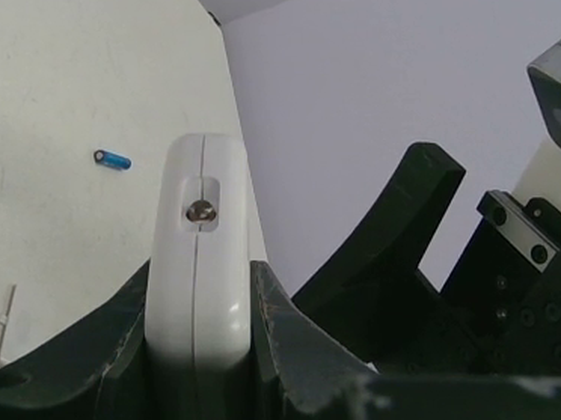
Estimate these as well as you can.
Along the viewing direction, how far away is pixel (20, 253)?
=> It's roughly 13.2in from the lens.
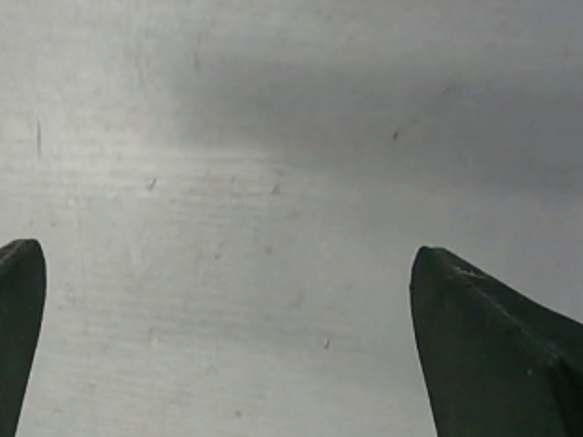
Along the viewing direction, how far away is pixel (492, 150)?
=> It's roughly 7.9in from the lens.
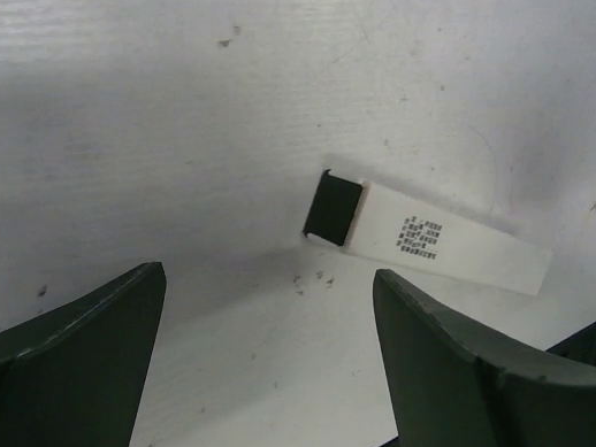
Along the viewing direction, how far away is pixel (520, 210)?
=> It's roughly 10.7in from the lens.
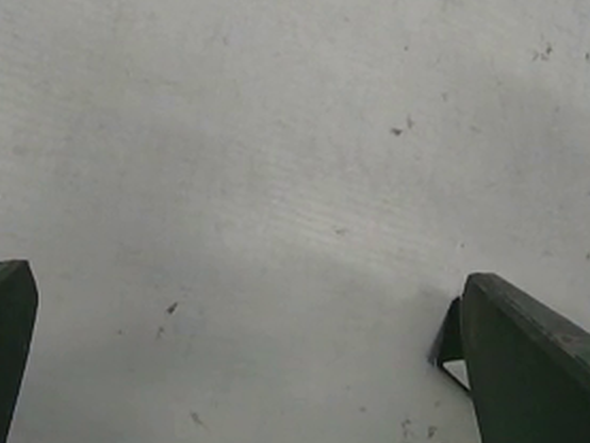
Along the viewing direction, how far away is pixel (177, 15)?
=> It's roughly 9.1in from the lens.
